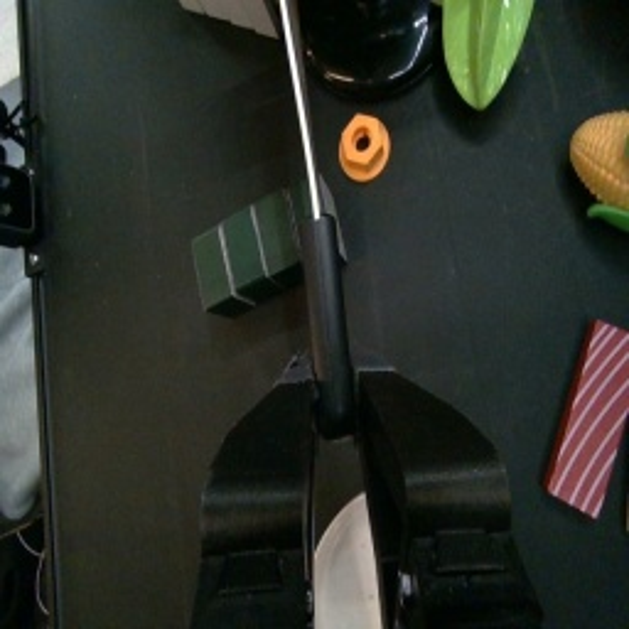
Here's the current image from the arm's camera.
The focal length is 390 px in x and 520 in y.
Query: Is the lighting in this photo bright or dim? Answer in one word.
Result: Dim
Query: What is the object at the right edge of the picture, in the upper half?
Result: It is a yellow ear of corn with a green leaf, which looks like a toy.
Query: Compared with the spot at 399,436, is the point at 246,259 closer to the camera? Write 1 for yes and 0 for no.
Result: 0
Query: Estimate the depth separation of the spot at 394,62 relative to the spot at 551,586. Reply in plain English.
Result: The range offset of the spot at 394,62 beyond the spot at 551,586 is 4.2 cm.
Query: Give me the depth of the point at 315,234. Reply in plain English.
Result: The camera depth at the point at 315,234 is 11.7 cm.
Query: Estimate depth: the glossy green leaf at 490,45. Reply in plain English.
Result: The glossy green leaf at 490,45 has a depth from the camera of 20.6 cm.
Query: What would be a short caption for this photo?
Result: Gripper holding a thin tool above a dark table
